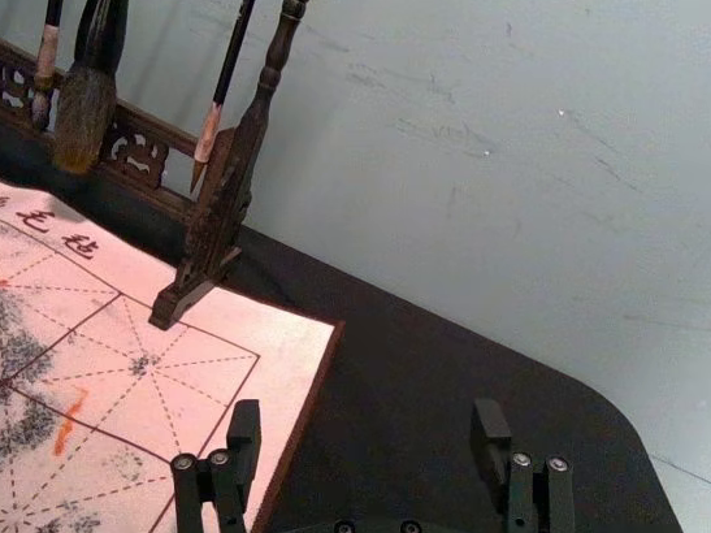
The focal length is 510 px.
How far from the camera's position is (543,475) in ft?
0.455

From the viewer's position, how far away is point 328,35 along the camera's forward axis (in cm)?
40.3

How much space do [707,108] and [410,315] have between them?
27.8cm

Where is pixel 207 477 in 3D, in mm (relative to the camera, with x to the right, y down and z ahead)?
(-40, 57, 138)

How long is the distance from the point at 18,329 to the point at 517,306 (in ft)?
1.253

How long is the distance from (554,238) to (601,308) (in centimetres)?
7.9

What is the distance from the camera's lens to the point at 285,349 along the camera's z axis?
0.346 meters

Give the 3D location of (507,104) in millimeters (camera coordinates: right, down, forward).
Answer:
(120, -128, 404)

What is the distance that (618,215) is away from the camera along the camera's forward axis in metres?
0.423

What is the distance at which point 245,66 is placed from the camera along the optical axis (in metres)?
0.427

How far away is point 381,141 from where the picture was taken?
42.8cm

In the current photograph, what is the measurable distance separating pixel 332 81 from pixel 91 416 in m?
0.301

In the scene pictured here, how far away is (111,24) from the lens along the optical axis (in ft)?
0.948

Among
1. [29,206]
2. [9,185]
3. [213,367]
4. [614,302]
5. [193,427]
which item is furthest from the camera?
[614,302]

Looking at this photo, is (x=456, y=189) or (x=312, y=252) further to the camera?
(x=312, y=252)

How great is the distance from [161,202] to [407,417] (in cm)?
21.9

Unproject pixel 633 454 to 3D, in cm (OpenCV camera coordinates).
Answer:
(22.0, 14.9, 41.2)

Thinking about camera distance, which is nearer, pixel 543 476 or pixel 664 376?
pixel 543 476

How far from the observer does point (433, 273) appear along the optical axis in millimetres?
466

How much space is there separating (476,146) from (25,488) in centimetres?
36.9

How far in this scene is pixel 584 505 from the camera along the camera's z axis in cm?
34.0

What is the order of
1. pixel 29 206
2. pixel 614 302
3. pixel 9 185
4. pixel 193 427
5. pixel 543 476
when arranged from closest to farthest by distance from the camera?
pixel 543 476 → pixel 193 427 → pixel 29 206 → pixel 9 185 → pixel 614 302

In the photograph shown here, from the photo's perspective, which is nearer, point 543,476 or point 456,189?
point 543,476
